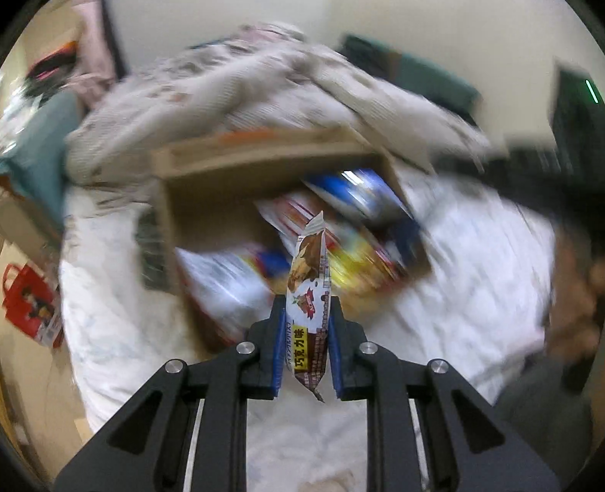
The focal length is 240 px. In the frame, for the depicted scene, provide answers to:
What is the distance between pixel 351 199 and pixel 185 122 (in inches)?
12.86

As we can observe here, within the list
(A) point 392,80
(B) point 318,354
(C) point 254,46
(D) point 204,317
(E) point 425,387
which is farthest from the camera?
(A) point 392,80

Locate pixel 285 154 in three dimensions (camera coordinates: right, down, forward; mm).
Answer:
(-19, -97, 238)

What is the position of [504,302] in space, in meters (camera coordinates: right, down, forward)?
(0.397, 0.113, 0.327)

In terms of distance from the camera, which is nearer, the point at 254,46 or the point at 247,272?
the point at 247,272

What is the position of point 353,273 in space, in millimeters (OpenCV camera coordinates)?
(53, 28, 239)

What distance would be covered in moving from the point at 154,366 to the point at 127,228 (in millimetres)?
241

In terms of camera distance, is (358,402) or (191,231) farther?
(191,231)

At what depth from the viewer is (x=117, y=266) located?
0.288 m

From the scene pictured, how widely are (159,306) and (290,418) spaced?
0.221m

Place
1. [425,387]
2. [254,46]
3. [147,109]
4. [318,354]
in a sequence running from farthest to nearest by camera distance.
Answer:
[254,46], [147,109], [318,354], [425,387]

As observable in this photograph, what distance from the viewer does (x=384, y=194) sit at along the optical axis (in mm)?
253

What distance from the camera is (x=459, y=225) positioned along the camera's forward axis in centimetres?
42.1

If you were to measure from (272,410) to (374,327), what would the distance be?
174mm

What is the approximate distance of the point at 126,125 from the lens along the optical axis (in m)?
0.325

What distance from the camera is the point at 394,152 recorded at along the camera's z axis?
1.600ft

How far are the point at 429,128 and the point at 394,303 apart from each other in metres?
0.381

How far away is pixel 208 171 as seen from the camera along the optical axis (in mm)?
211

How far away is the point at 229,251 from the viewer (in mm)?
294

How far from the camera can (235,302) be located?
7.47 inches

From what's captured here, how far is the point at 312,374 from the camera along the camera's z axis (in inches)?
3.92

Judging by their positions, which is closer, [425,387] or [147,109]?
[425,387]

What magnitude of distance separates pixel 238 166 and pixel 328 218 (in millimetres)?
120
